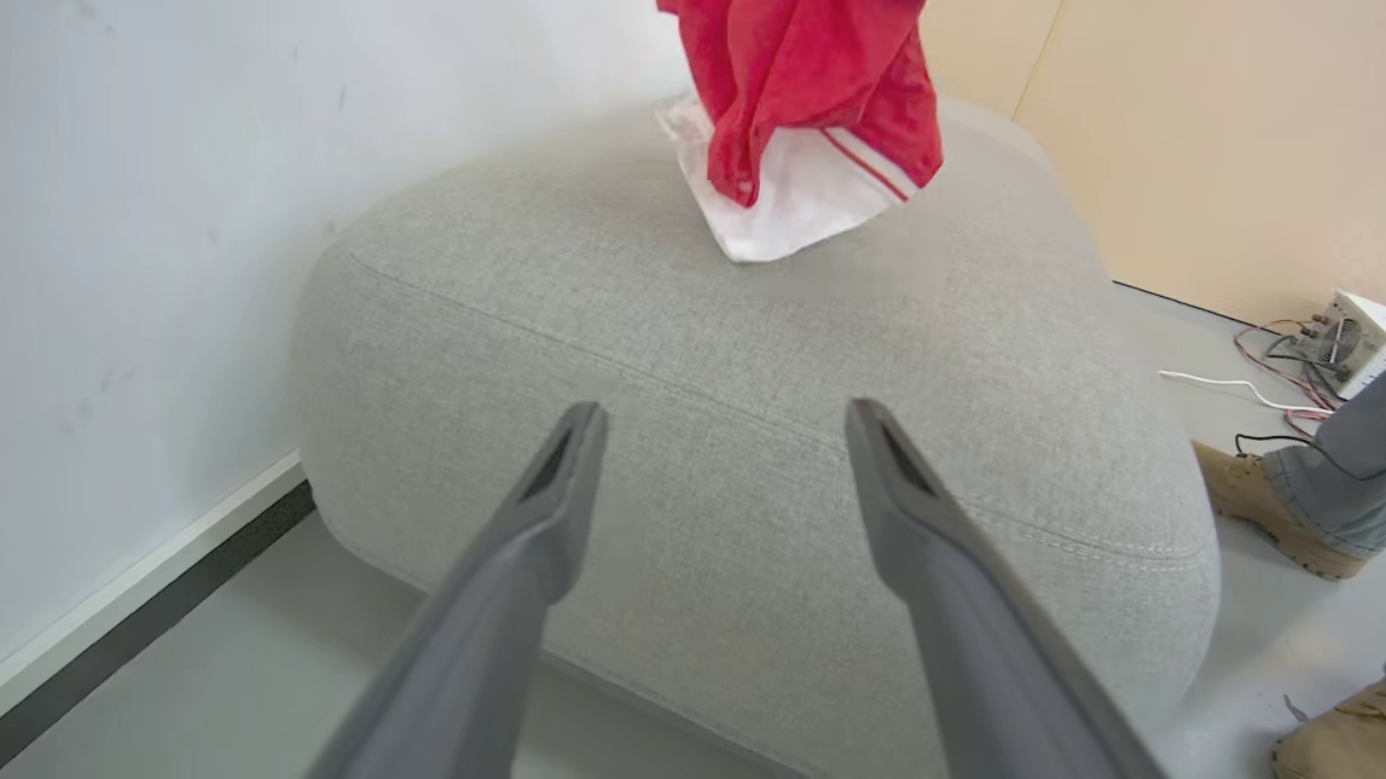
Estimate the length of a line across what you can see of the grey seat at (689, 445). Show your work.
Real span ≈ 52.4 cm
Edge pixels: (298, 444), (1189, 447)
Span in the image = √((1189 - 298)² + (447 - 444)²) = 891 px
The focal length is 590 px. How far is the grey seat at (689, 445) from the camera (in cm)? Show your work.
Depth = focal length × real span / span in the image = 590 × 52.4 / 891 = 34.7 cm
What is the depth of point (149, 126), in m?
0.332
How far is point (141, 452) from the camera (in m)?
0.390
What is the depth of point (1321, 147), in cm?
124.3
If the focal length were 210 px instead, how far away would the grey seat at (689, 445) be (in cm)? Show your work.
Depth = focal length × real span / span in the image = 210 × 52.4 / 891 = 12.4 cm
